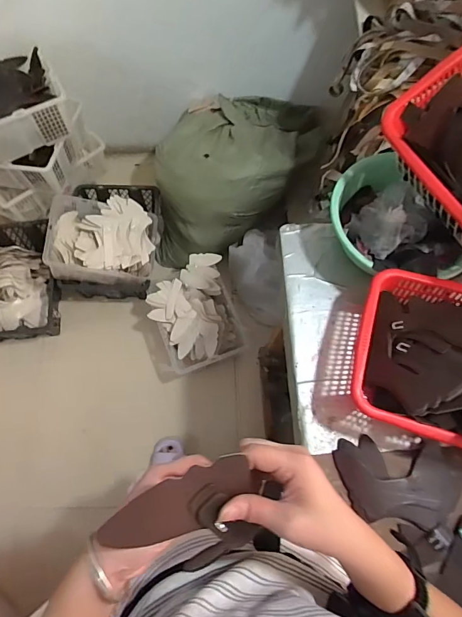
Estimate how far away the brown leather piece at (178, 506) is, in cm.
32.6
